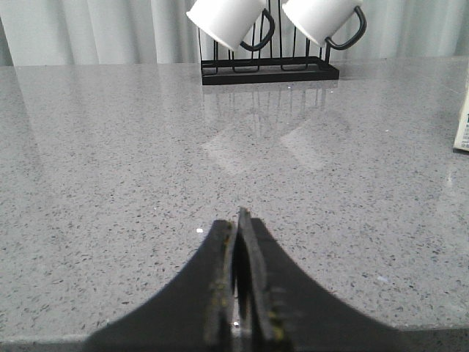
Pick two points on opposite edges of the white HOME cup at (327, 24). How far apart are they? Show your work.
Physical size ≈ 10.3 cm
Edge pixels: (294, 24), (366, 24)
Size in the image = 366 − 294 = 72 px
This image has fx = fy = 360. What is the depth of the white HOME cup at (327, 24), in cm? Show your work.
Distance from the camera = focal length × physical size / size in the image = 360 × 10.3 / 72 = 51.5 cm
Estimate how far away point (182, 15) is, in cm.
72.2
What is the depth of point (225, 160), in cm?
33.8
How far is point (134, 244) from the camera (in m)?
0.231
